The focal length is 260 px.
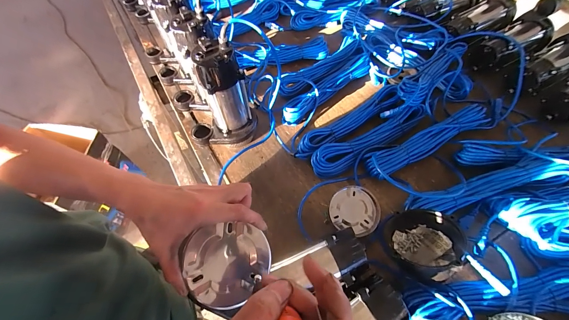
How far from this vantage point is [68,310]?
0.820ft

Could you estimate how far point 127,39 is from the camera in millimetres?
986

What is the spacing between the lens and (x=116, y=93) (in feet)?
6.789

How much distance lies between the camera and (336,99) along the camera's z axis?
2.597ft

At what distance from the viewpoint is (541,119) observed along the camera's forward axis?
714mm

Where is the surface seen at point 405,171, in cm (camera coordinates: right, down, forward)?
(30.4, 3.0, 64.8)

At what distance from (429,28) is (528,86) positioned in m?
0.344

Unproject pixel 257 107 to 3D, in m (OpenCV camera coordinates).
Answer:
(-0.081, -0.159, 0.782)

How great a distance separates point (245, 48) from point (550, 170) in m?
0.898

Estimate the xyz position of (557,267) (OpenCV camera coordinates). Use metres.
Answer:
(0.537, 0.212, 0.508)

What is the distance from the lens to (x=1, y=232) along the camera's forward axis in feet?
0.781

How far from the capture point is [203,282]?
11.75 inches

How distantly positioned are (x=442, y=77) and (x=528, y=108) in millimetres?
274

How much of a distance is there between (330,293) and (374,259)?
41.9 cm

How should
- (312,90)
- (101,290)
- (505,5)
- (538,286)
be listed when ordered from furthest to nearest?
(505,5), (312,90), (538,286), (101,290)

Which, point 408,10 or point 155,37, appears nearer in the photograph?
point 408,10

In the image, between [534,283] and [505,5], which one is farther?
[505,5]

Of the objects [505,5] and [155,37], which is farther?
[155,37]

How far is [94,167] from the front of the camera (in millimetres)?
323

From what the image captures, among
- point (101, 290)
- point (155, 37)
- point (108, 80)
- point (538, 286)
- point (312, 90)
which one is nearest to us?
point (101, 290)

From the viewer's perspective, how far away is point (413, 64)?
81.4 centimetres

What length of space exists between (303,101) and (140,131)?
5.230 ft

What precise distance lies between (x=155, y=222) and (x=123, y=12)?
3.788 feet
